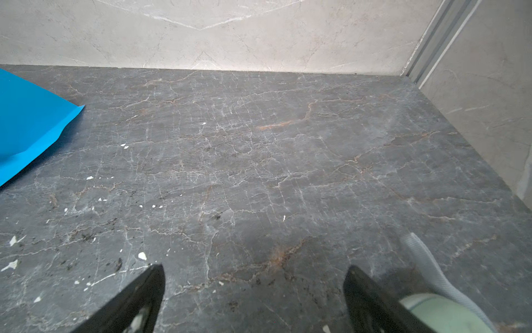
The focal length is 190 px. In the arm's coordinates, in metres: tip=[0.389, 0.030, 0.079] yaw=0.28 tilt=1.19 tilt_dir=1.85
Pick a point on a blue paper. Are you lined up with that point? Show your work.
Blue paper: pixel (36, 113)
Spot straight below the gripper: (252, 298)
Gap right in the picture ≈ -0.292 m
Gap up in the picture ≈ 0.193 m
Picture right, in the arm's axes = (cos(yaw), sin(yaw)) = (cos(0.28), sin(0.28)) = (0.961, 0.276)
Picture up, in the arm's axes = (-sin(yaw), cos(yaw)) = (-0.276, 0.961)
Move = gap right * picture right + gap up * picture up = -0.292 * (0.961, 0.276) + 0.193 * (-0.276, 0.961) = (-0.334, 0.105) m
New position = tip + move = (0.389, 0.030) + (-0.334, 0.105) = (0.055, 0.135) m
Distance to move = sqrt((-0.334)^2 + 0.105^2) = 0.350 m
Lined up (within 0.02 m)? 0.350 >= 0.02, so no
